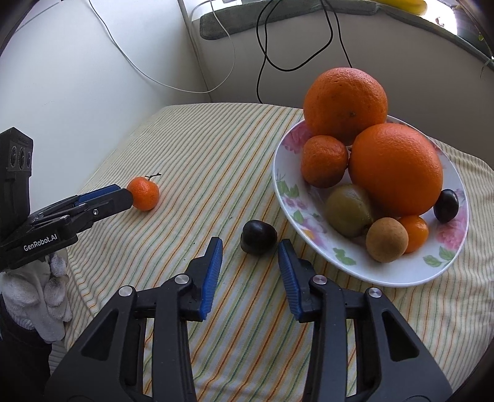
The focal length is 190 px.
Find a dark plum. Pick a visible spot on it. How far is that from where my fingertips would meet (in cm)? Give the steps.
Where the fingertips would meet: pixel (249, 248), depth ~ 12.9 cm
Dark plum: pixel (258, 237), depth ~ 12.1 cm
Forward = object depth - fingertip depth = 12.1 - 12.9 = -0.8 cm
Right of the fingertips ~ 0.6 cm
Down from the fingertips ~ -1.0 cm
Straight-line distance = sqrt(forward**2 + right**2 + down**2) = sqrt((-0.8)**2 + 0.6**2 + (-1.0)**2) = 1.4 cm
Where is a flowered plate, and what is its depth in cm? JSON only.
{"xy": [401, 275], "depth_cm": 7.3}
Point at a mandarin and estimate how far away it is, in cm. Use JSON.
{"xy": [143, 193], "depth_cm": 16.9}
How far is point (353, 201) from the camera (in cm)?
9.8
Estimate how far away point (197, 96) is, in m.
0.482
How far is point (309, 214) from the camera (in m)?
0.117
